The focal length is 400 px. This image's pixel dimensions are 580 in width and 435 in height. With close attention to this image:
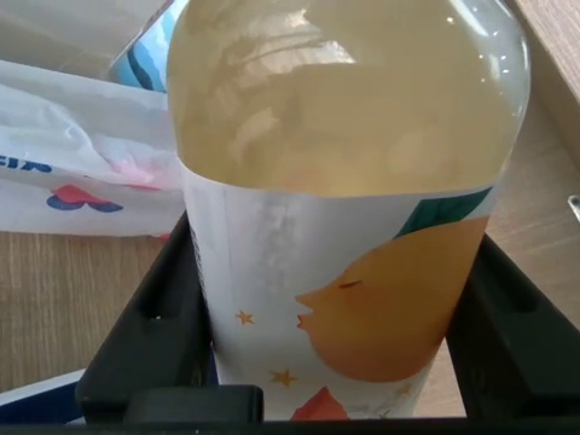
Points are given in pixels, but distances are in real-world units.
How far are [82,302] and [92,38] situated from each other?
169 millimetres

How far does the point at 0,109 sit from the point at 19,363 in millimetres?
107

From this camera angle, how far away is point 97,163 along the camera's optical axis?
15.6cm

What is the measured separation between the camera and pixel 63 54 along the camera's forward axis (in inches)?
9.45

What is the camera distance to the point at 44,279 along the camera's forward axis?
0.594ft

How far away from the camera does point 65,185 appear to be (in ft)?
0.53

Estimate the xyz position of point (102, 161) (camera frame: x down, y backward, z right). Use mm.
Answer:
(-23, -158, -76)

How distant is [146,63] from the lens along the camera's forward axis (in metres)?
0.21

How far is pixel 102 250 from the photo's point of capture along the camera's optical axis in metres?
0.20

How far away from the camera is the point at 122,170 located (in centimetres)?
16.2

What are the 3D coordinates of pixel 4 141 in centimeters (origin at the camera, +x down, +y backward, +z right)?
(-2.6, -13.3, -9.9)

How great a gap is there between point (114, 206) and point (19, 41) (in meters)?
0.12

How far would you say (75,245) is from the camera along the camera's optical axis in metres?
0.20

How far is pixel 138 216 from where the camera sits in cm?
19.9

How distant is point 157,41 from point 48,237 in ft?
0.37

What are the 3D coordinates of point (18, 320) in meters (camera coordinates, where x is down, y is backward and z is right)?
(0.045, -0.169, -0.119)

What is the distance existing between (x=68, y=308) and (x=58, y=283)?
0.51 inches

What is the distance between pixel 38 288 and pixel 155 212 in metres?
0.06
